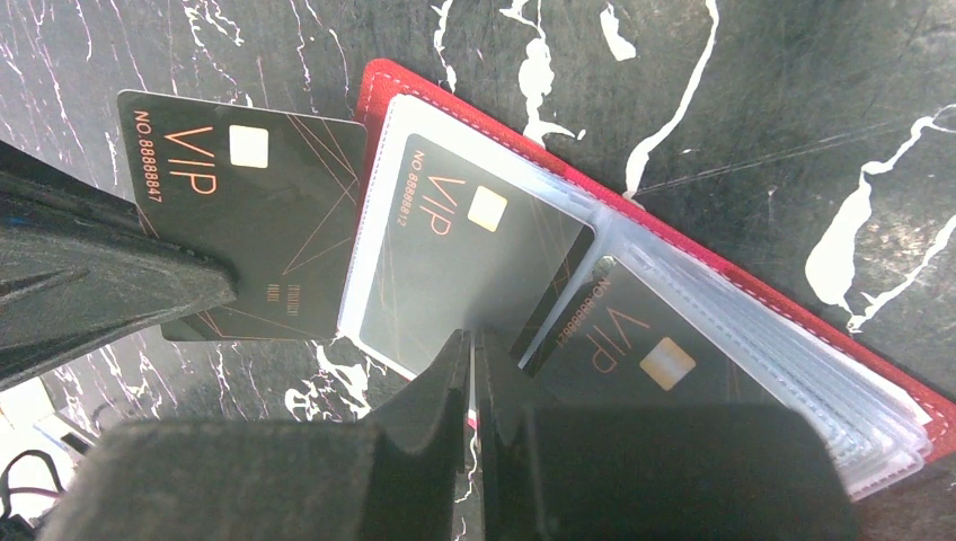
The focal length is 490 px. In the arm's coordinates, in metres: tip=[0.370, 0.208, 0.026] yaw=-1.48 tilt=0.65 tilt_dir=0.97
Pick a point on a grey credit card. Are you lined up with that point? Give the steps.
Grey credit card: pixel (483, 247)
Spot straight below the gripper: (470, 317)
Gap right in the image ~ 0.011 m
Gap up in the image ~ 0.032 m
Image right, in the arm's axes = (cos(yaw), sin(yaw)) = (cos(-1.48), sin(-1.48)) = (0.091, -0.996)
Image up, in the arm's axes = (-sin(yaw), cos(yaw)) = (0.996, 0.091)
Move = gap right * image right + gap up * image up = 0.011 * (0.091, -0.996) + 0.032 * (0.996, 0.091) = (0.033, -0.008) m
Target = tip + move = (0.370, 0.208) + (0.033, -0.008) = (0.403, 0.200) m
Length of the move = sqrt(0.033**2 + (-0.008)**2) = 0.034 m
Lined up (within 0.02 m)? 0.034 >= 0.02, so no
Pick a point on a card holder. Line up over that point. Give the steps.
Card holder: pixel (877, 416)
Spot straight below the gripper: (470, 317)
Gap right in the image ~ 0.101 m
Gap up in the image ~ 0.017 m (measured in the arm's xy plane; from this camera angle, the point appears below the landing spot)
Image right, in the arm's axes = (cos(yaw), sin(yaw)) = (cos(-1.48), sin(-1.48)) = (0.091, -0.996)
Image up, in the arm's axes = (-sin(yaw), cos(yaw)) = (0.996, 0.091)
Move = gap right * image right + gap up * image up = 0.101 * (0.091, -0.996) + 0.017 * (0.996, 0.091) = (0.026, -0.099) m
Target = tip + move = (0.370, 0.208) + (0.026, -0.099) = (0.396, 0.109) m
Length of the move = sqrt(0.026**2 + (-0.099)**2) = 0.102 m
Lined up before moving (within 0.02 m)? 0.102 >= 0.02, so no
